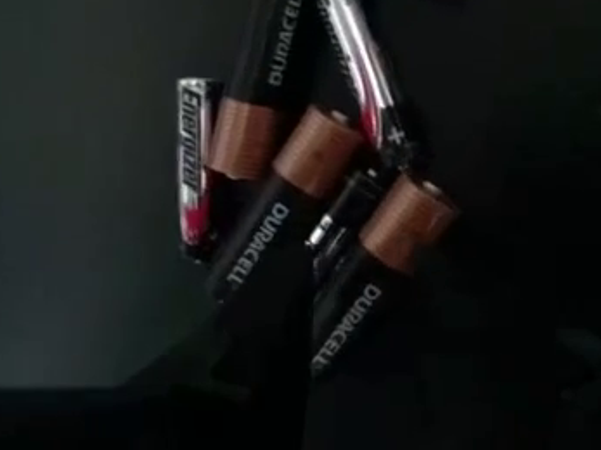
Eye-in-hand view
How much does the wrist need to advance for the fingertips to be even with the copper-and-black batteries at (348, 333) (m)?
0.006
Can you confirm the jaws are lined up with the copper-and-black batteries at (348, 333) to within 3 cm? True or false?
True.
